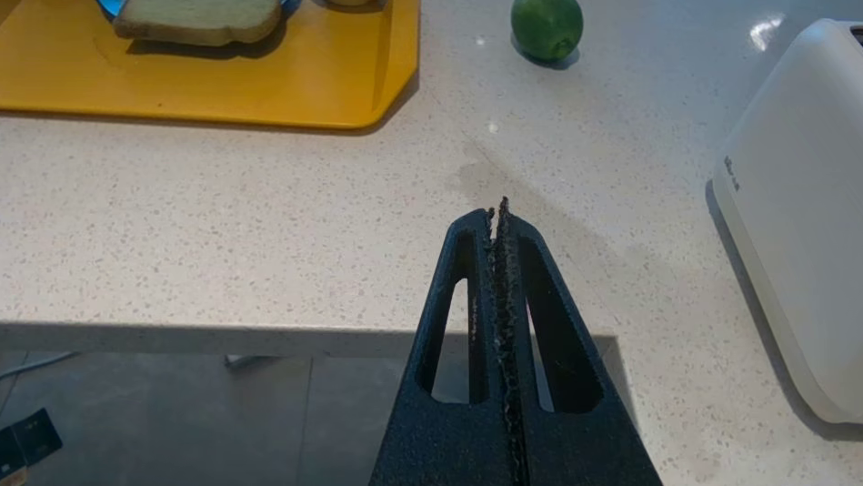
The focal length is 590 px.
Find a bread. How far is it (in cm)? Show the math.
Position in the image: (211, 14)
Opposite edges: (122, 7), (280, 17)
Span in the image = sqrt((280 - 122)^2 + (17 - 7)^2) = 158 px
True span ≈ 13.9 cm
Distance from the camera = focal length * true span / span in the image = 590 * 13.9 / 158 = 51.9 cm
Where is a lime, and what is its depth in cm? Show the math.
Position in the image: (546, 11)
Opposite edges: (512, 22), (583, 22)
Span in the image = 583 - 512 = 71 px
True span ≈ 6.8 cm
Distance from the camera = focal length * true span / span in the image = 590 * 6.8 / 71 = 56.5 cm
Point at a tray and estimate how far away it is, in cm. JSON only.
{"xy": [14, 45], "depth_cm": 53.0}
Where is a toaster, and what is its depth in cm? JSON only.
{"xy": [862, 182], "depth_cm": 31.6}
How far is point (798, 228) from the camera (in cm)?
36.5
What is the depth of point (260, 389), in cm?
126.7
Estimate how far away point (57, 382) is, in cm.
123.2
